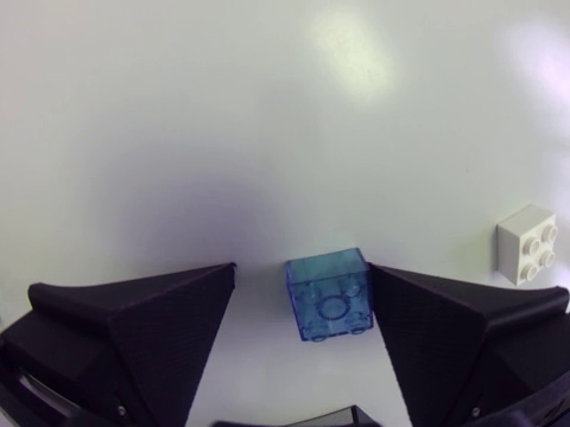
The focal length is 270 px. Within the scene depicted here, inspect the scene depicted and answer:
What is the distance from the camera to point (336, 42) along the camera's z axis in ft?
0.282

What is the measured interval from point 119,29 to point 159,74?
36 millimetres

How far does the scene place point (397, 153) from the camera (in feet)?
0.323

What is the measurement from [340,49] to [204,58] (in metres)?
0.052

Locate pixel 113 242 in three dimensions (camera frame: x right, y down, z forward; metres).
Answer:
(-0.085, 0.015, 0.114)

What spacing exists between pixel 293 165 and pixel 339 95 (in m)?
0.032

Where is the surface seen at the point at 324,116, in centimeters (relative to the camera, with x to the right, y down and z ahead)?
(1.5, -3.6, 9.5)

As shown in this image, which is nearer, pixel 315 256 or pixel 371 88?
pixel 371 88

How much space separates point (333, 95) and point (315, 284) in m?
0.073

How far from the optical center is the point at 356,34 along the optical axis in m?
0.085

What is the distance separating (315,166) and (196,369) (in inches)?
3.52

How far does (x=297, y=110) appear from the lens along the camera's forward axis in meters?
0.095

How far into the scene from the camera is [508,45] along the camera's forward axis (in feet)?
0.257

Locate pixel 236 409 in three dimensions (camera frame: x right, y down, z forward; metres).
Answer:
(-0.037, 0.141, 0.154)

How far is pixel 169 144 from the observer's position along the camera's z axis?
0.100 m

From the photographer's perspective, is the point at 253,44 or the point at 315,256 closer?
the point at 253,44

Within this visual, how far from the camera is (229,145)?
99mm

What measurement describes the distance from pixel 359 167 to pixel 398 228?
1.26 inches

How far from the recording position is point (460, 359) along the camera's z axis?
0.051m

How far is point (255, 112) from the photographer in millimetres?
95
